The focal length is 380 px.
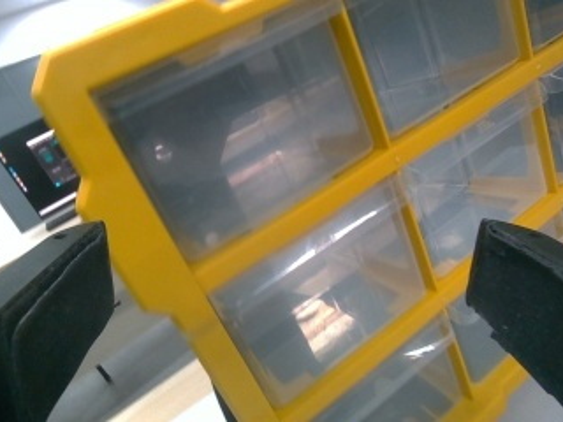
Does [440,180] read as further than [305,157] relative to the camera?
Yes

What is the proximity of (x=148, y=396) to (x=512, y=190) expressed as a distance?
44.0 cm

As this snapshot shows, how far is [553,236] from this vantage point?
27.7 centimetres

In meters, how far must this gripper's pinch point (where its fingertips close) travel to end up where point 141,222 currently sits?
0.061

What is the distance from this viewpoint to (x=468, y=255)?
0.838 feet

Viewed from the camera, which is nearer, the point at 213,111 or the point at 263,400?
the point at 213,111

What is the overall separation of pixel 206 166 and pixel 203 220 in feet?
0.078

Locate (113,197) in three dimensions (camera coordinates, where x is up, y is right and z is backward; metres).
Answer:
(0.005, -0.062, -0.136)

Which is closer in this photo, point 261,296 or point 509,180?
point 261,296

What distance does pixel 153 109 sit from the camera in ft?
0.478

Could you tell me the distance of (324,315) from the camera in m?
0.204

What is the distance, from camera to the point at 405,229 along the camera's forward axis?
8.76 inches

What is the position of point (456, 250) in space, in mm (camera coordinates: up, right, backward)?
(-25, 110, -252)

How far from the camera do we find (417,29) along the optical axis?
8.11 inches

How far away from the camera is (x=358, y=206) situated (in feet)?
0.658

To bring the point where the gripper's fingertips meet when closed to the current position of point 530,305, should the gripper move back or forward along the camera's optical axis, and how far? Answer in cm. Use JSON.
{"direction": "back", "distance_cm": 3.4}

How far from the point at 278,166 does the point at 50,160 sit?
1.508m

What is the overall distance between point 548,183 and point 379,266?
0.503 ft

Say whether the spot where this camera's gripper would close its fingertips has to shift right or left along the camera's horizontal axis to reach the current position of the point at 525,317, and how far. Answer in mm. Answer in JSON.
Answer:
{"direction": "right", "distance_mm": 49}

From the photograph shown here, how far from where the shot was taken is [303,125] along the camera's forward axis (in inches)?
7.14

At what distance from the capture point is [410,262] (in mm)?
230

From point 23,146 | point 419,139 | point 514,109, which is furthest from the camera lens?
point 23,146

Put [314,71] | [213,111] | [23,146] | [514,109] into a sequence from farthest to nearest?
[23,146] → [514,109] → [314,71] → [213,111]

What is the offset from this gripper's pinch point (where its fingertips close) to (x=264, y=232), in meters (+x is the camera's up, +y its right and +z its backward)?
(-0.002, -0.008, -0.060)

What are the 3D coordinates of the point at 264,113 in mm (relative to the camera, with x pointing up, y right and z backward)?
(44, -8, -170)

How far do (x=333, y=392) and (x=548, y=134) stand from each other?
222mm

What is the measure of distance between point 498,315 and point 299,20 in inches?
5.33
